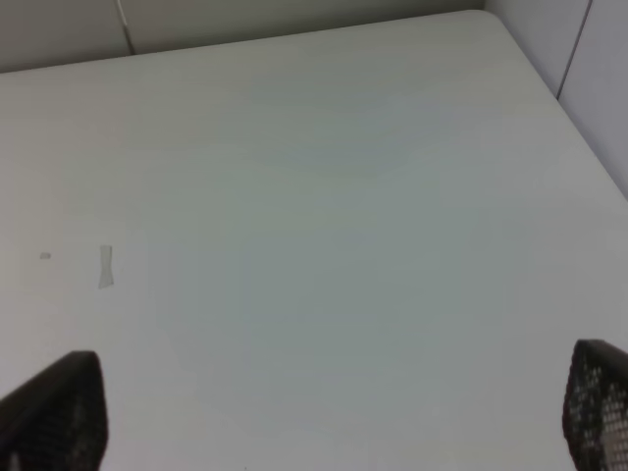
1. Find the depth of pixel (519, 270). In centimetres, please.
around 46.0 centimetres
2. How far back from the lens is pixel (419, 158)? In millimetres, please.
around 544 millimetres
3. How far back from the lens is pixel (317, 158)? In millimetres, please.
around 546 millimetres
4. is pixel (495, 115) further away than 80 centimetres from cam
nope
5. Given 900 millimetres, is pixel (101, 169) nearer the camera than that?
yep
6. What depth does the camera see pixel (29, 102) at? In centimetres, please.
around 60.6 centimetres
